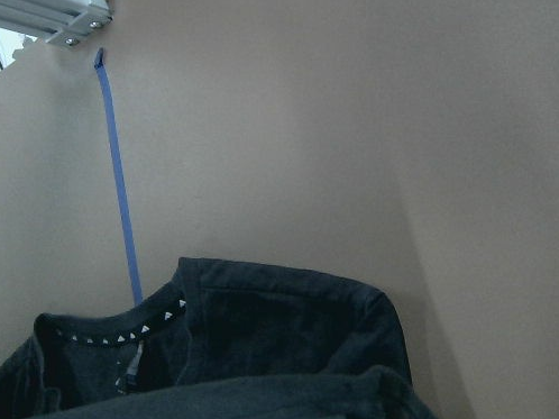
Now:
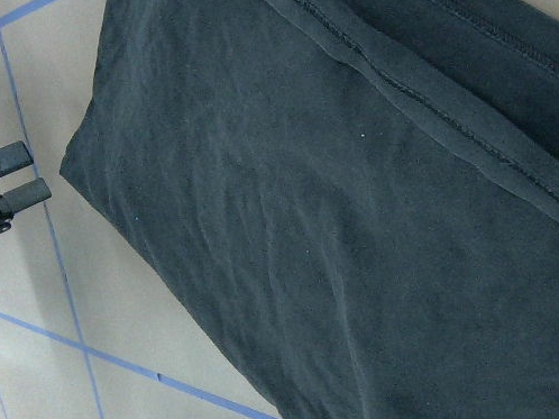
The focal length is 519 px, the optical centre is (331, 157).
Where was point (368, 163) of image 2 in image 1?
out of view
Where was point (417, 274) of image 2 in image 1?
out of view
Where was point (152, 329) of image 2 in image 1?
out of view
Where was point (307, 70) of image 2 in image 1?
out of view
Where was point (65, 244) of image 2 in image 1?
out of view
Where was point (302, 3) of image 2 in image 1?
out of view
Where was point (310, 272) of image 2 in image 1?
out of view
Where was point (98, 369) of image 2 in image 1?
out of view
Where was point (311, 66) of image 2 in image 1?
out of view
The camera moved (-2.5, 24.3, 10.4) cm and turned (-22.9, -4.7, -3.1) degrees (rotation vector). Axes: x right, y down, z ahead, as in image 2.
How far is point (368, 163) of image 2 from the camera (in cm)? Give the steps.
Match in image 1: out of view, so can't triangulate
Estimated depth ≈ 31.1 cm
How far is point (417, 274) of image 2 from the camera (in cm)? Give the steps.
Match in image 1: out of view, so can't triangulate
Estimated depth ≈ 30.7 cm
